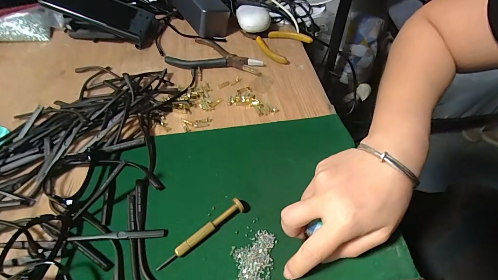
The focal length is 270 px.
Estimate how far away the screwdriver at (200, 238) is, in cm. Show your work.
Opposite edges: (158, 270), (240, 200)
True size across the view ~ 10.2 cm
Size in the image = sqrt((240 - 158)**2 + (270 - 200)**2) = 108 px
Distance = focal length * true size / size in the image = 270 * 10.2 / 108 = 25.5 cm
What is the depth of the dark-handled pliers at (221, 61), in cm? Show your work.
Opposite edges: (164, 56), (265, 66)
True size across the view ~ 16.4 cm
Size in the image = sqrt((265 - 164)**2 + (66 - 56)**2) = 101 px
Distance = focal length * true size / size in the image = 270 * 16.4 / 101 = 43.8 cm
